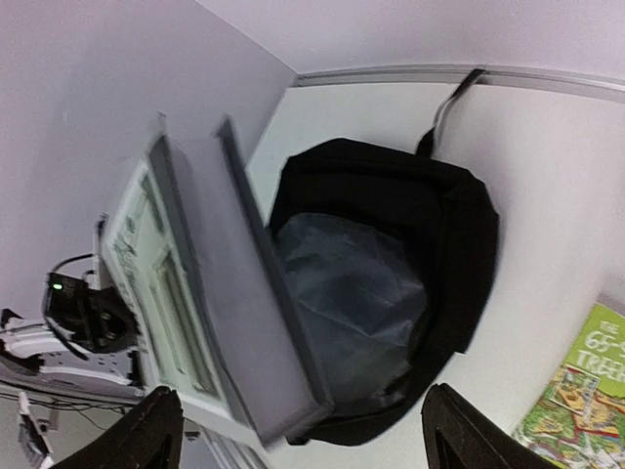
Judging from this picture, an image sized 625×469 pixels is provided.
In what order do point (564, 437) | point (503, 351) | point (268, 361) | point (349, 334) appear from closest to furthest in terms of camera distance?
point (268, 361)
point (564, 437)
point (503, 351)
point (349, 334)

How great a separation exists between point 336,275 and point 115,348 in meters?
0.284

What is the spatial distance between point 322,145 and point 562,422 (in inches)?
18.11

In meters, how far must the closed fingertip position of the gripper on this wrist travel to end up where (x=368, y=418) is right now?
0.295

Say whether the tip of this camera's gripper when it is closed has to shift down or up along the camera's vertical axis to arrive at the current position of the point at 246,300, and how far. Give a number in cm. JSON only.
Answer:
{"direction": "up", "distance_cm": 2.3}

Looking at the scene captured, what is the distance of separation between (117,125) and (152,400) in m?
0.736

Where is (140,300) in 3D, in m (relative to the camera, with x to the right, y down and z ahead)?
(-0.113, 0.044, 0.208)

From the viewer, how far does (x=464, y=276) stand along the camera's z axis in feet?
1.092

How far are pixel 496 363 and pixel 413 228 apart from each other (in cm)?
18.5

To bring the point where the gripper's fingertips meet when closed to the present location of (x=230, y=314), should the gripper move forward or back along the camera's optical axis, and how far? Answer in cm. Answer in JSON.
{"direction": "forward", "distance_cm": 4.1}

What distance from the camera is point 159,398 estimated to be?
3.33 inches

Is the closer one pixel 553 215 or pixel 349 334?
pixel 553 215

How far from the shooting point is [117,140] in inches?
25.77

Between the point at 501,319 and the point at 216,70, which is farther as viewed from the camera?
the point at 216,70

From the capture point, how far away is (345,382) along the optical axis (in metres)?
0.407

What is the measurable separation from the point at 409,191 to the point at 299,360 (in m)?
0.290

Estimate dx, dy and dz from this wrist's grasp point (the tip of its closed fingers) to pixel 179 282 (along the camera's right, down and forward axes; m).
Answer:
(-0.059, -0.030, 0.050)

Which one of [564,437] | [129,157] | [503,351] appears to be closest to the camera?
[564,437]

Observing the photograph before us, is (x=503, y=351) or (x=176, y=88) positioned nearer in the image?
(x=503, y=351)

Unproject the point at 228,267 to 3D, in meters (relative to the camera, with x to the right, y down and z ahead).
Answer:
(-0.033, 0.014, 0.141)

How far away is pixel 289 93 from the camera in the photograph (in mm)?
808

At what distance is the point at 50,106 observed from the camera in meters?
0.536

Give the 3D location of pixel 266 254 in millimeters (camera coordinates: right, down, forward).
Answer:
(-18, 9, 151)

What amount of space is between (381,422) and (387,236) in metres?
0.225

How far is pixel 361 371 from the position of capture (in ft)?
1.328

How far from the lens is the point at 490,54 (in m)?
0.407

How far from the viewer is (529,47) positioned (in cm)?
34.3
